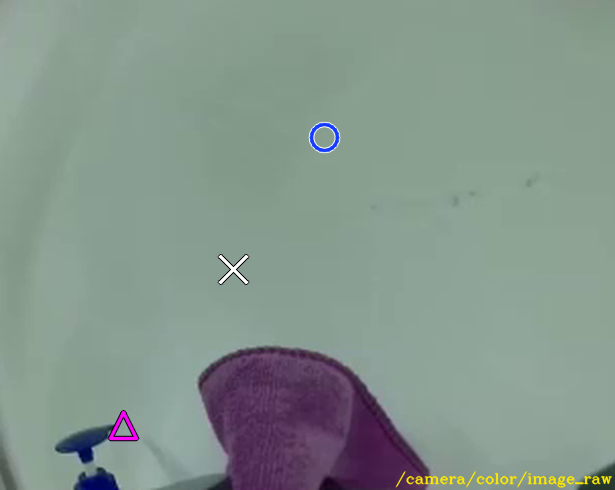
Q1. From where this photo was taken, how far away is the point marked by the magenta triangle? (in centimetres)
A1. about 19.2 centimetres

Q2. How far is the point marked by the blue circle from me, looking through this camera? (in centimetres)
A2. about 14.8 centimetres

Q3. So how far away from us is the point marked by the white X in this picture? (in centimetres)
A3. about 16.1 centimetres

